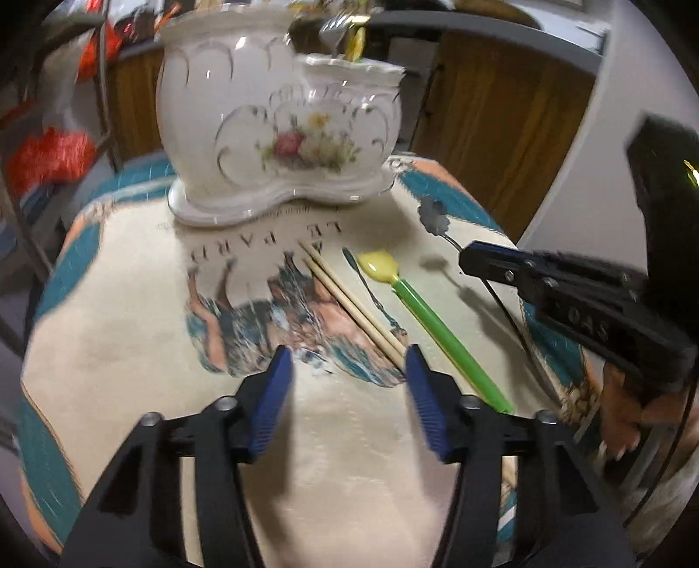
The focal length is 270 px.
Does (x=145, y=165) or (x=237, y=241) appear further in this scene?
(x=145, y=165)

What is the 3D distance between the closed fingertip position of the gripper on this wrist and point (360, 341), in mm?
14

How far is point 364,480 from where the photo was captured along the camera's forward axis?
94 mm

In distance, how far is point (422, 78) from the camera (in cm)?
50.2

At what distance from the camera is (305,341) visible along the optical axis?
5.29 inches

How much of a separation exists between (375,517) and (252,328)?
111 millimetres

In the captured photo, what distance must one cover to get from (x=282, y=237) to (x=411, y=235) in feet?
0.326

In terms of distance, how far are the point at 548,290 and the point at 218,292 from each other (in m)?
0.169

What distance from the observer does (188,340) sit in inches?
4.83

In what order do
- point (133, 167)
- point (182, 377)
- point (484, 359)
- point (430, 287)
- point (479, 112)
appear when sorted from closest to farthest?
point (182, 377) < point (484, 359) < point (430, 287) < point (133, 167) < point (479, 112)

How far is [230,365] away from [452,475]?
120 millimetres

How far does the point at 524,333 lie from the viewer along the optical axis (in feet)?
0.520

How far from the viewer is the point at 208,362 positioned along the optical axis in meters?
0.118

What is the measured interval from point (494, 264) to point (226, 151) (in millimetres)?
163

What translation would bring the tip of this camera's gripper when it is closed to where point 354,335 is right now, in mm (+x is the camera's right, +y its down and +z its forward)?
(4, -9, 11)

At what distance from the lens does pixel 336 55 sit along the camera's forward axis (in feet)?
0.521

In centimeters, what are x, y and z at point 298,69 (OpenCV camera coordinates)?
(-2.9, -12.9, 11.9)

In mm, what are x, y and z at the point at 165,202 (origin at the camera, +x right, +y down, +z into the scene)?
(-159, -74, 189)

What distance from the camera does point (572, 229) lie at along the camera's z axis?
0.246 m

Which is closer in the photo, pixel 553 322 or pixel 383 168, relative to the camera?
pixel 553 322

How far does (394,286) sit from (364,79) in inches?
5.21

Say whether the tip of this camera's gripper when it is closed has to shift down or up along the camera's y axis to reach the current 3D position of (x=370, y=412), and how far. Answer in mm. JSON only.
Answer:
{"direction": "down", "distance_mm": 24}

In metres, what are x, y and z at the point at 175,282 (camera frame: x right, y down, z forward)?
(-0.107, -0.003, 0.144)

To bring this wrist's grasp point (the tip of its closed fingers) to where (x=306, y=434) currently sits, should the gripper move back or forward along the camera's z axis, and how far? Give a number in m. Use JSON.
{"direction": "back", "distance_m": 0.026}

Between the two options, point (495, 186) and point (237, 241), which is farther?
point (495, 186)

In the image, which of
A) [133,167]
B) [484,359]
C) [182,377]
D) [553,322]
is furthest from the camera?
[133,167]

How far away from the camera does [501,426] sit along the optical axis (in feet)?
0.203
